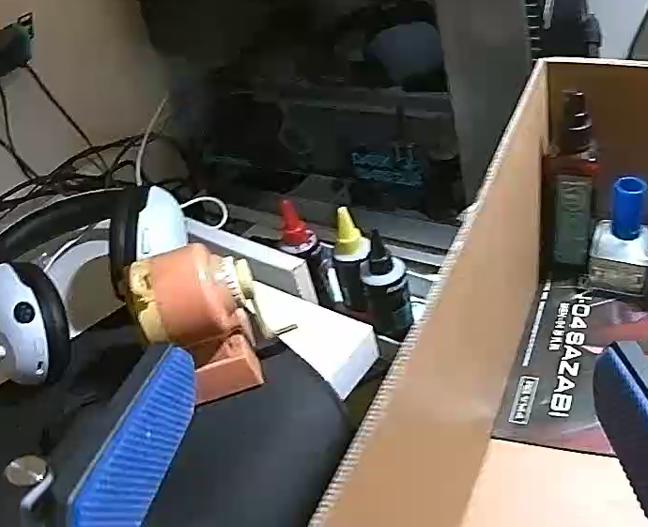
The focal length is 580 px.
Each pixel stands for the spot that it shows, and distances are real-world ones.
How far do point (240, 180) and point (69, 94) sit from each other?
26.9 cm

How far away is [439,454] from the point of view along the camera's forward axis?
223 millimetres

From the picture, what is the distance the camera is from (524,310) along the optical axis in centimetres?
36.0

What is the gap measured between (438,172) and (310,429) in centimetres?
28.6

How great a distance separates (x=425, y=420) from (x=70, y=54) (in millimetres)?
704

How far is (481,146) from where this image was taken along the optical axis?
49.6 centimetres

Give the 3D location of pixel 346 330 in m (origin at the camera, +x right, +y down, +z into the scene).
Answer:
(0.016, 0.050, 0.431)

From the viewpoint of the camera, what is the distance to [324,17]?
50.5cm

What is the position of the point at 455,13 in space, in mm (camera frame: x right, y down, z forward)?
(102, -199, 425)

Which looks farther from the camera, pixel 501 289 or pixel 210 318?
pixel 210 318

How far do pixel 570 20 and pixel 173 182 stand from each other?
0.579 m

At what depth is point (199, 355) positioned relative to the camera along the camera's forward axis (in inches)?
15.27

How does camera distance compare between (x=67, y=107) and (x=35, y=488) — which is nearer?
(x=35, y=488)

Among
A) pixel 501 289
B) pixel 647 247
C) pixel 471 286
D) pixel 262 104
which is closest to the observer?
pixel 471 286

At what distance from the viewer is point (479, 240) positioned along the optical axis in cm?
23.7

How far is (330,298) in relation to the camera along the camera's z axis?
1.756 ft

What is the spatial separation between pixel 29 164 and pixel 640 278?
0.714 metres

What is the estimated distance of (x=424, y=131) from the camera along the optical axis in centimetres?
52.4

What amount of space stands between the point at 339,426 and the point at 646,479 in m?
0.312

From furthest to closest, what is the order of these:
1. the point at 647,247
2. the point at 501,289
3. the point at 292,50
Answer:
the point at 292,50
the point at 647,247
the point at 501,289

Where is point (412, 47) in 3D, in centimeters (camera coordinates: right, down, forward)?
(7.4, -18.5, 47.0)

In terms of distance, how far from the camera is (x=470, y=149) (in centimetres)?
50.5

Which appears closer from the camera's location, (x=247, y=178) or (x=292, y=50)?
(x=292, y=50)
